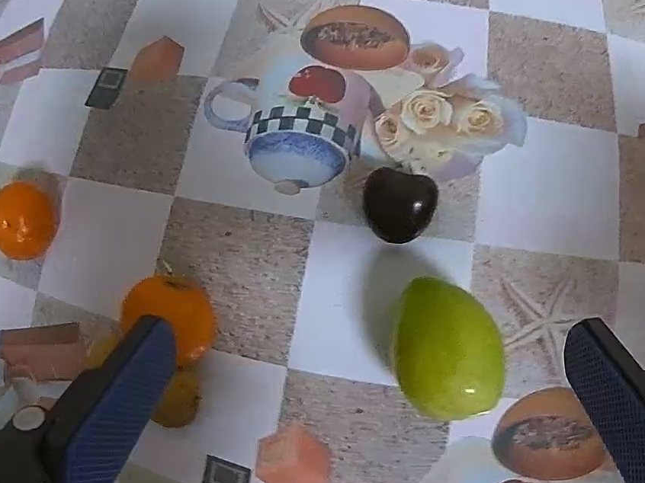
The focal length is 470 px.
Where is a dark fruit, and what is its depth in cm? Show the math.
Location: (398, 199)
Opposite edges: (363, 199), (433, 214)
Span in pixels = √((433 − 363)² + (214 − 199)²) = 72 px
True span ≈ 2.7 cm
Depth = focal length × true span / span in pixels = 470 × 2.7 / 72 = 17.6 cm
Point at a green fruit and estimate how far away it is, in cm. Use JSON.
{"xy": [449, 365], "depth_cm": 14.0}
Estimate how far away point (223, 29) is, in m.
0.227
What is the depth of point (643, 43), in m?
0.217
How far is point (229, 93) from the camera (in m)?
0.213
